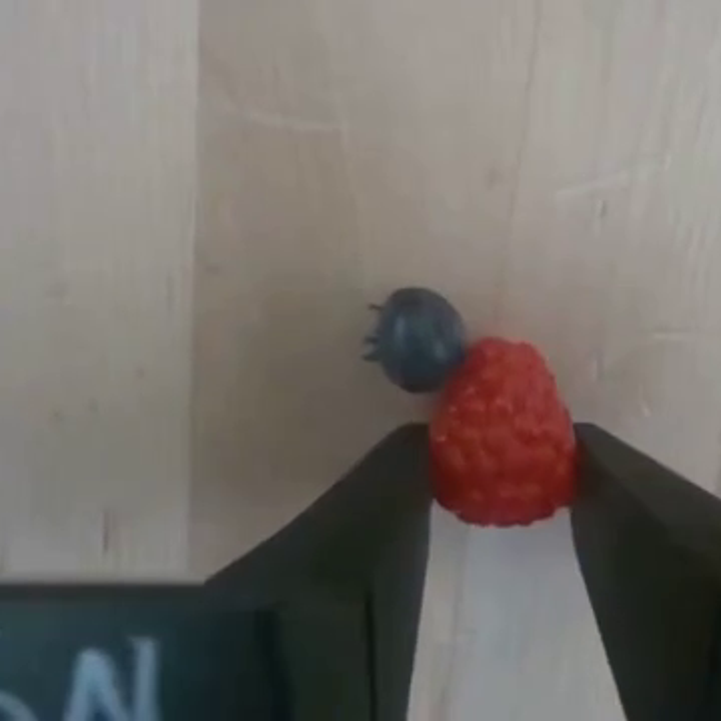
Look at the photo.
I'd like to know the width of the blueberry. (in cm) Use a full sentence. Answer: The span of the blueberry from edge to edge is 1.5 centimetres.
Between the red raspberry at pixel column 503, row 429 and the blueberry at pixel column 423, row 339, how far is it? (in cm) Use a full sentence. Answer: Between the blueberry and the red raspberry, the distance is 1.7 centimetres.
